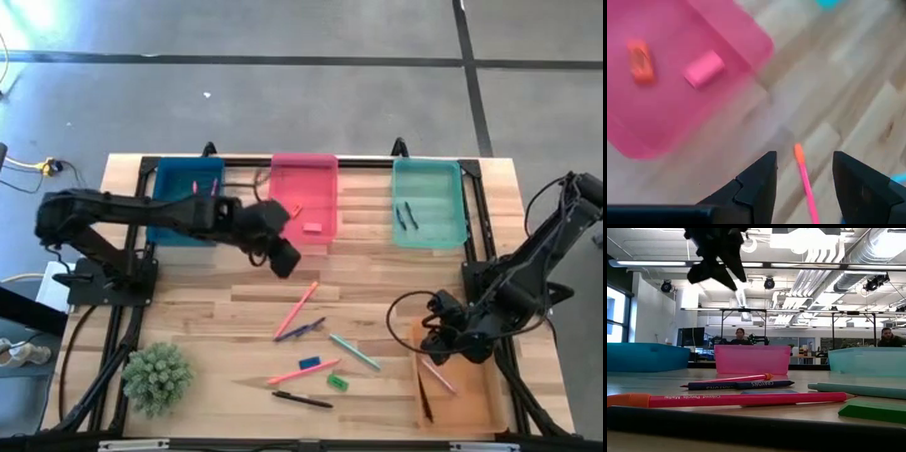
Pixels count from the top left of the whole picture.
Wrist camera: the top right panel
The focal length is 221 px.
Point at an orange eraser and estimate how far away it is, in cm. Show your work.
Pixel: (639, 60)
Edges: (638, 40), (644, 83)
Size in pixels = sqrt((644 - 638)^2 + (83 - 40)^2) = 43 px
Actual size ≈ 5.4 cm
Depth = focal length * actual size / size in pixels = 221 * 5.4 / 43 = 27.8 cm
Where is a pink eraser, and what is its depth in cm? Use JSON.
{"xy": [703, 69], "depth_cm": 28.0}
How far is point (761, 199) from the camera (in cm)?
6.7
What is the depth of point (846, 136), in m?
0.334
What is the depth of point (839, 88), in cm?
34.8
